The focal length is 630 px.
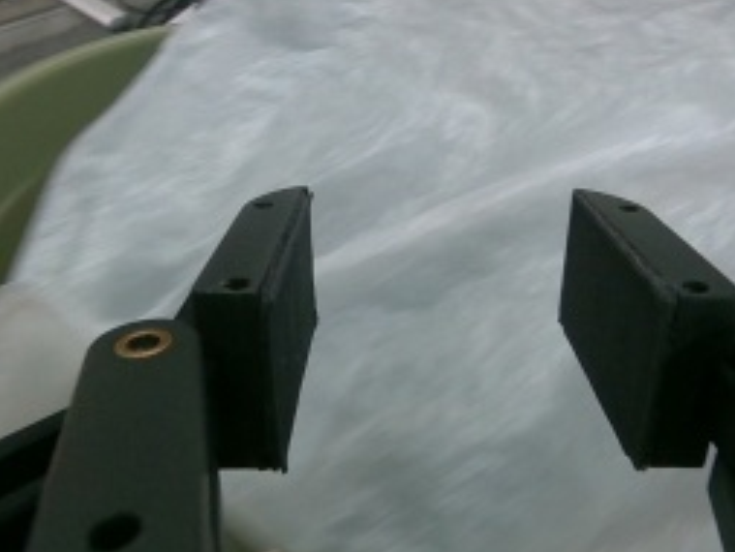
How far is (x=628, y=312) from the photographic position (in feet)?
0.28

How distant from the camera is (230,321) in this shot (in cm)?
8.1

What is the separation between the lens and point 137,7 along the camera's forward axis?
1.85m

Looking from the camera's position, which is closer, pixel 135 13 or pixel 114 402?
pixel 114 402

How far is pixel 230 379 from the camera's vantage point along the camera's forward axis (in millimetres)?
83

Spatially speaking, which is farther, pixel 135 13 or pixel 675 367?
pixel 135 13

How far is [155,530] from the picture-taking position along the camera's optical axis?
0.173ft

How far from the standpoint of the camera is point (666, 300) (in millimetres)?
74

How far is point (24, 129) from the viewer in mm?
205

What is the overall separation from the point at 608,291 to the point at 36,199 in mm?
193

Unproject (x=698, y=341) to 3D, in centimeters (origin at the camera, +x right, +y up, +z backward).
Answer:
(4.0, -0.8, -7.5)

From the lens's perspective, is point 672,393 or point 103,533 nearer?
point 103,533

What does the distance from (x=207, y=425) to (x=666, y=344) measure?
2.14 inches

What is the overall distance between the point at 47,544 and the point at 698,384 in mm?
72

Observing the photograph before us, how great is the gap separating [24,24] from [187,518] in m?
2.04

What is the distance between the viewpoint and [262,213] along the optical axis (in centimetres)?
10.4

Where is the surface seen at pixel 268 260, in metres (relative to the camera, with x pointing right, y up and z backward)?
(-0.013, 0.002, -0.088)

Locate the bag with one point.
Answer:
(486, 129)
